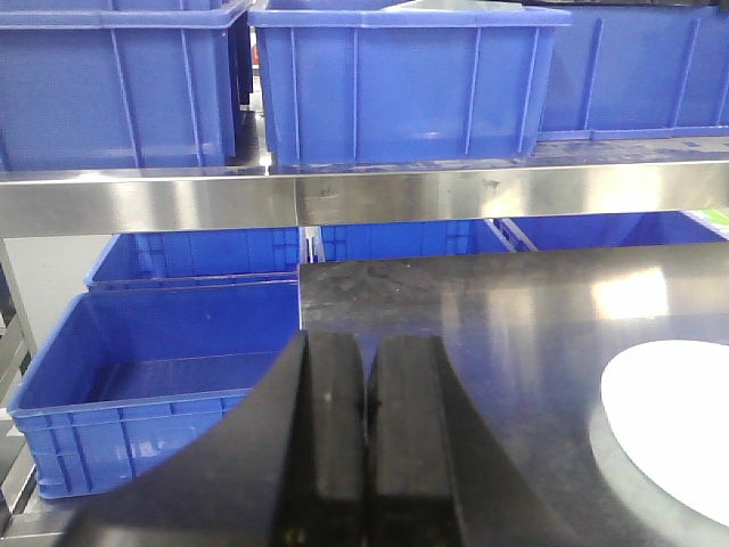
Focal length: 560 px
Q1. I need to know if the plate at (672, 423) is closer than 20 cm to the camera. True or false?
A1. False.

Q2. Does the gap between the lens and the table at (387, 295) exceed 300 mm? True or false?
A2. True.

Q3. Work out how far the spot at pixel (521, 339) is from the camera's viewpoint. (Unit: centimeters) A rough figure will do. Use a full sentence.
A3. The distance from the camera to the spot at pixel (521, 339) is 50 cm.

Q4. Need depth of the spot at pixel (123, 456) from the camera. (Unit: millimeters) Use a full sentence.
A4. The spot at pixel (123, 456) sits 821 mm from the camera.

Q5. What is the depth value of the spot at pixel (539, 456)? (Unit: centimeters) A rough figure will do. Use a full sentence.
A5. In camera coordinates, the spot at pixel (539, 456) has a depth of 37 cm.

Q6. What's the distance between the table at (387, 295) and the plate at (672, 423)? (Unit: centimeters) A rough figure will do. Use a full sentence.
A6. The straight-line distance between the table at (387, 295) and the plate at (672, 423) is 26 cm.

